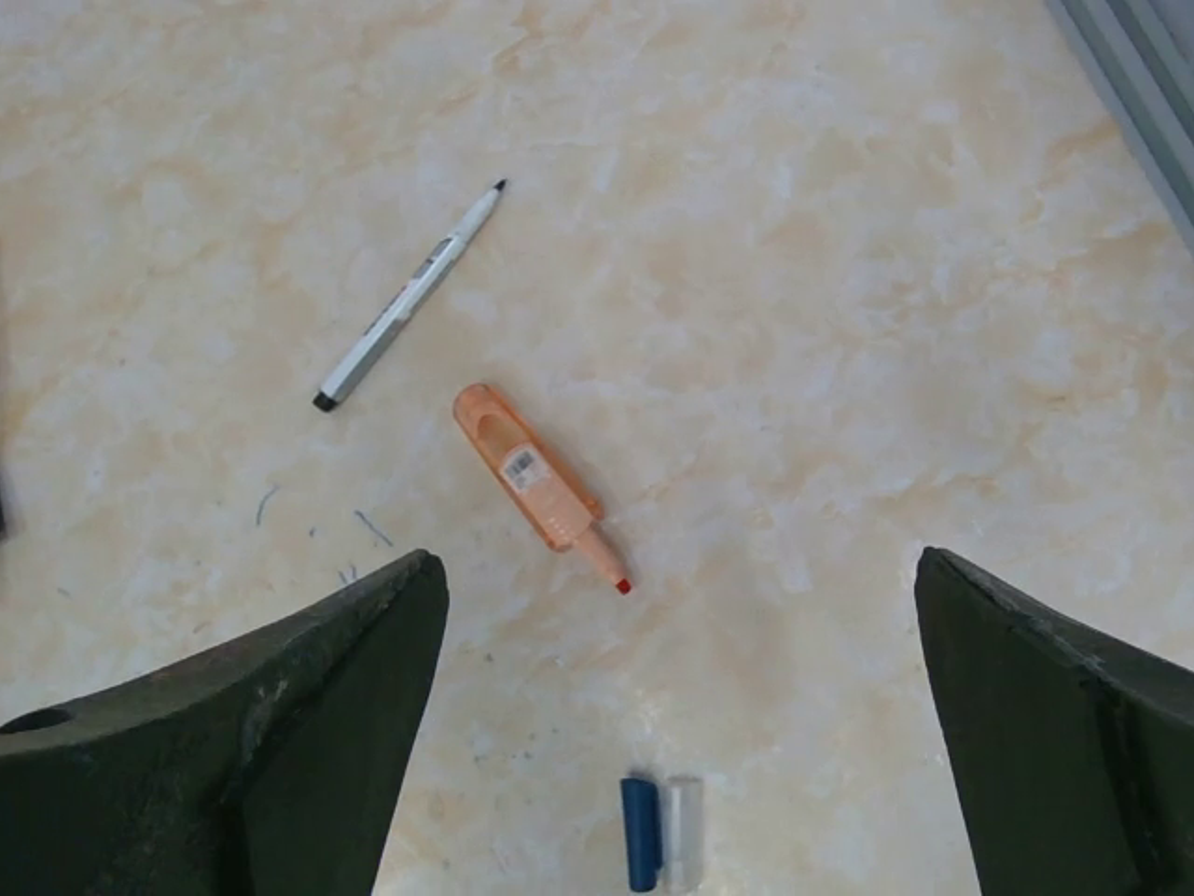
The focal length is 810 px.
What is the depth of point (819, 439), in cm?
34.2
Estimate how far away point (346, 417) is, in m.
0.369
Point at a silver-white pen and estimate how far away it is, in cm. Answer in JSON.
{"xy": [435, 269], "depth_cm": 36.9}
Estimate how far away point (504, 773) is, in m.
0.332
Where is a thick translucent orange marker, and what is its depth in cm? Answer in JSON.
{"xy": [555, 503], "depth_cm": 33.8}
